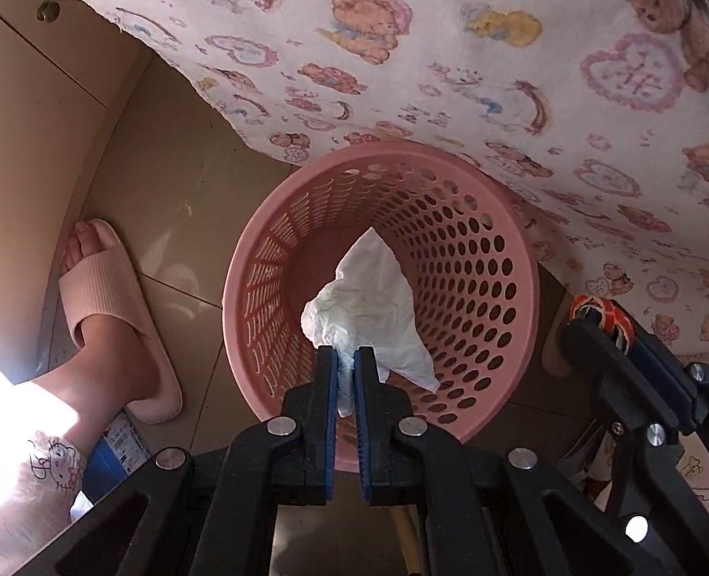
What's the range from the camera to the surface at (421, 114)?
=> About 15.2 cm.
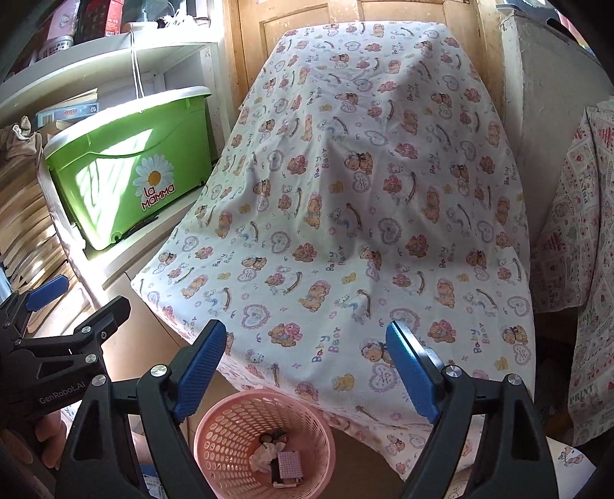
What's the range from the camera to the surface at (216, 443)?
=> About 32.9 cm.
